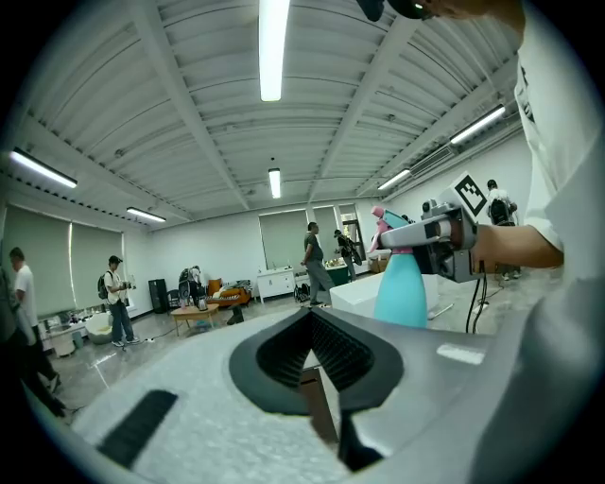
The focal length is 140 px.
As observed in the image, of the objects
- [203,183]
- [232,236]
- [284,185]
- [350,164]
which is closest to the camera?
[203,183]

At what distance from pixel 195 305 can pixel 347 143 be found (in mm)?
4279

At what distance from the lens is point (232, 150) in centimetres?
188.8

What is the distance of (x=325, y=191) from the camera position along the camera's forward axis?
4.359 metres

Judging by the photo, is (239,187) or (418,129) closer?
(418,129)

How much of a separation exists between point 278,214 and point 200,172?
8.592 ft

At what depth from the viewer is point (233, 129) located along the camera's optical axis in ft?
4.908

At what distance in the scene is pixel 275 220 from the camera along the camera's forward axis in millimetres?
4465

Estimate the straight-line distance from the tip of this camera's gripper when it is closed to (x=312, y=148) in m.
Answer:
2.733

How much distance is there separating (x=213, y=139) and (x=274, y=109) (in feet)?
3.118

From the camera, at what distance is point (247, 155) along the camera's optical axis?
209.0 centimetres

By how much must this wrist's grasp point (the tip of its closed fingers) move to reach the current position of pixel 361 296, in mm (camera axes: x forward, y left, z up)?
(1384, -622, -583)

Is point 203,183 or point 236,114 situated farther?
point 203,183

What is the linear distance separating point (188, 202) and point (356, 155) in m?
4.198

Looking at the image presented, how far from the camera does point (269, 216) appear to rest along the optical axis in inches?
175.07

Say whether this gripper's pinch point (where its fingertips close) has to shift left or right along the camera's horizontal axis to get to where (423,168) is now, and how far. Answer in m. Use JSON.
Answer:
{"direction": "right", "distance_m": 2.875}

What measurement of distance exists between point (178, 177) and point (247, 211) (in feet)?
7.786

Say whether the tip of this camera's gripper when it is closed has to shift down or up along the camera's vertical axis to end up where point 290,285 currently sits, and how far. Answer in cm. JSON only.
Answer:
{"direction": "down", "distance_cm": 118.3}

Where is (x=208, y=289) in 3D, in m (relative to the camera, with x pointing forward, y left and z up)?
(3.612, 2.873, -1.465)

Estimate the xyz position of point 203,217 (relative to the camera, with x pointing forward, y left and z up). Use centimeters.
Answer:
(380.6, 312.9, 68.6)

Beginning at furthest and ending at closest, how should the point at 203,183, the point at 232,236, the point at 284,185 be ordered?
the point at 232,236 → the point at 284,185 → the point at 203,183

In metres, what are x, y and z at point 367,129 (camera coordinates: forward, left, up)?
(1.840, -0.982, 1.785)

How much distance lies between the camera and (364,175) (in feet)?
11.736

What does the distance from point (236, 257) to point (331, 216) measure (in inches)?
131.76

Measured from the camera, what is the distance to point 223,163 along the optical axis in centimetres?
203.9

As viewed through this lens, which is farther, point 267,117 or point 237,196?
point 237,196

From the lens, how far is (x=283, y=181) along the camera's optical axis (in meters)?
2.982
